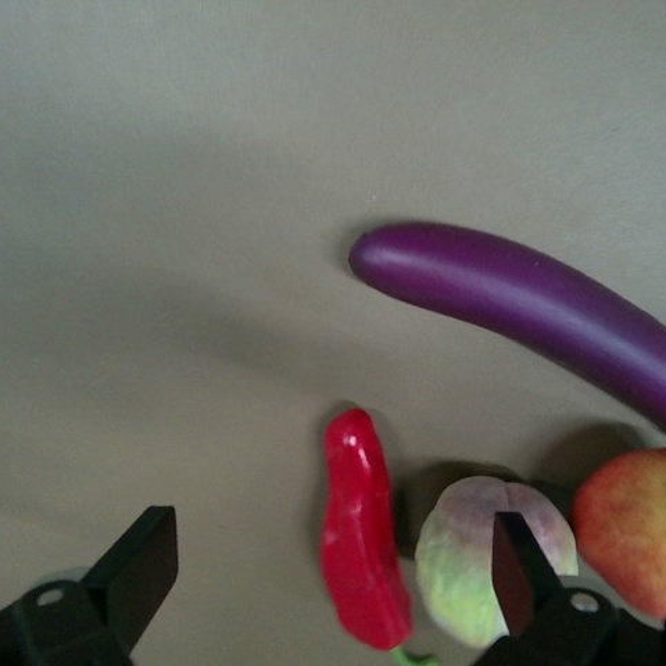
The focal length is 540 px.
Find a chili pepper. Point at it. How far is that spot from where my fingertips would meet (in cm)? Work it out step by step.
Where the fingertips would meet: pixel (335, 542), depth ≈ 16.4 cm
Chili pepper: pixel (361, 530), depth ≈ 25.9 cm
Ahead = object depth − fingertip depth = 25.9 − 16.4 = 9.5 cm
Right of the fingertips ≈ 0.7 cm
Down from the fingertips ≈ 3.0 cm
Distance = √(ahead² + right² + down²) = √(9.5² + 0.7² + 3.0²) = 10.0 cm
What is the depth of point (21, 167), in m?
0.251
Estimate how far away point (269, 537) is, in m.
0.303
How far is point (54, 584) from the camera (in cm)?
10.7
